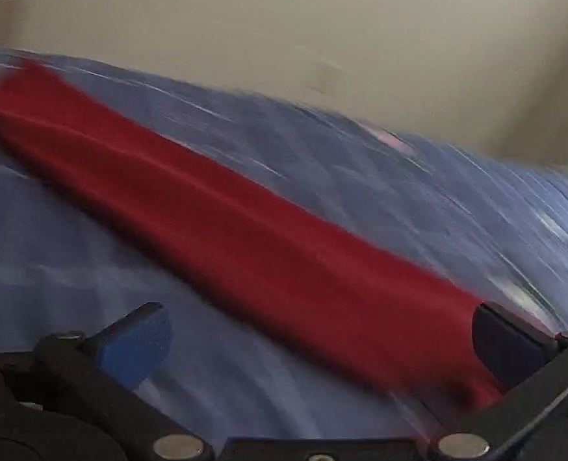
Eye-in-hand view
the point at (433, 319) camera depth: 29 centimetres
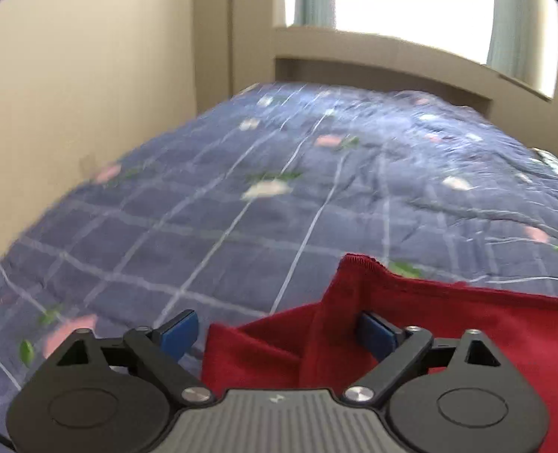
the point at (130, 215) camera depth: 26 centimetres
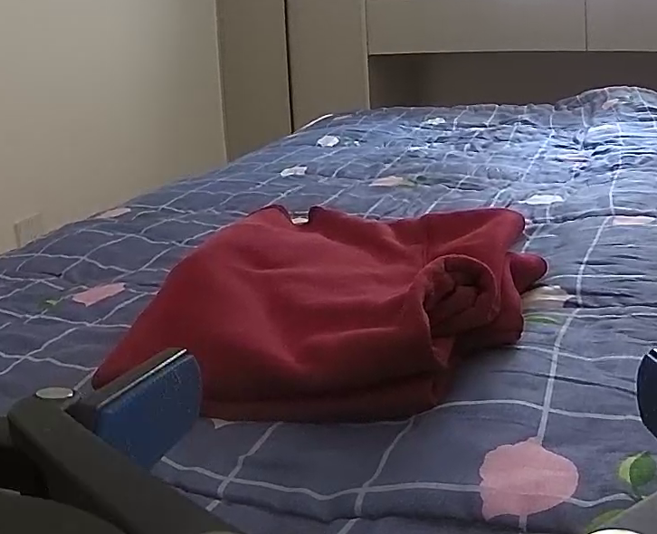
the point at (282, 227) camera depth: 57 centimetres
